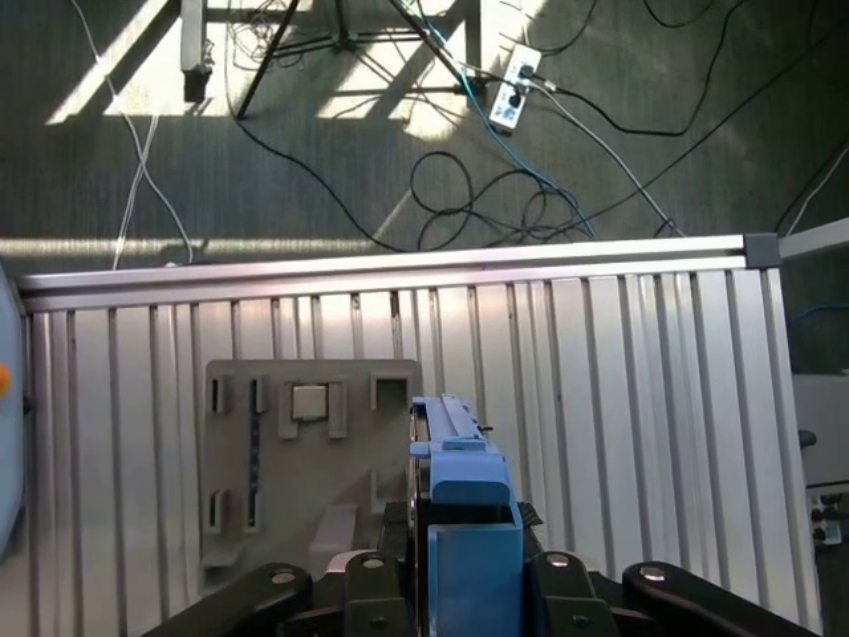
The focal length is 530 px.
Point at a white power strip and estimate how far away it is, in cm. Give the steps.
Position in the image: (511, 98)
Edge pixels: (499, 129), (530, 48)
Size in pixels = √((530 − 499)² + (129 − 48)²) = 87 px
Real size ≈ 24.3 cm
Distance = focal length × real size / size in pixels = 530 × 24.3 / 87 = 148.0 cm
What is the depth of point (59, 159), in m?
1.356
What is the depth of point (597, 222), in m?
1.439
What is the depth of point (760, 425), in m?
0.552
